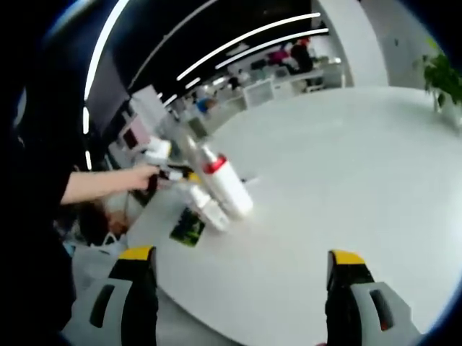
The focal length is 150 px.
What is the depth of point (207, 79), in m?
4.23
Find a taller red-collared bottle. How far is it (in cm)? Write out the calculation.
Position in the image: (225, 184)
Endpoints: (210, 189), (235, 173)
Apparent span = √((235 - 210)² + (189 - 173)²) = 30 px
True span ≈ 5.2 cm
Distance from the camera = focal length · true span / apparent span = 150 · 5.2 / 30 = 26.0 cm
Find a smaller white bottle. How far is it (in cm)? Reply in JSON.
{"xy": [209, 210], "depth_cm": 24.9}
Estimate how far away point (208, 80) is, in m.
4.23
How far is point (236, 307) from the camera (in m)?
0.16
